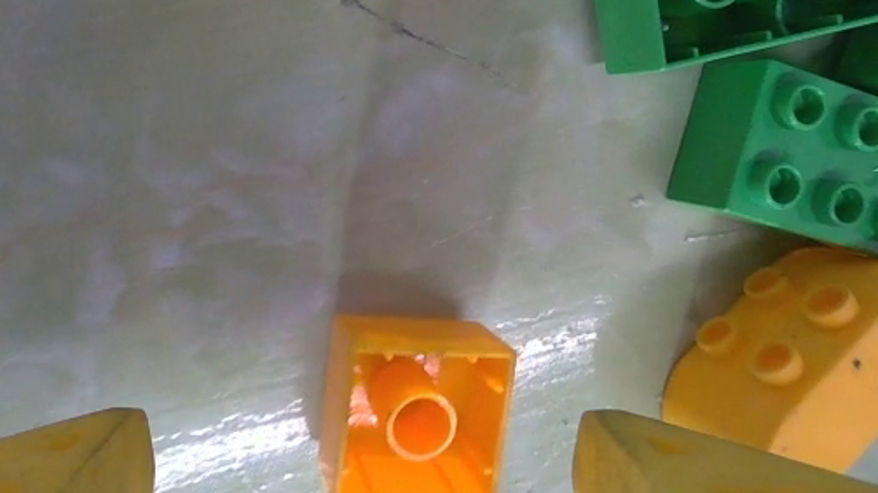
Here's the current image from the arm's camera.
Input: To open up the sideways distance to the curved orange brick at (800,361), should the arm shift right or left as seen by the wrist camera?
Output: Left.
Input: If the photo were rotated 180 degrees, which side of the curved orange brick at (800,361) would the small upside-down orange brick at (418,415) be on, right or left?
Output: Right.
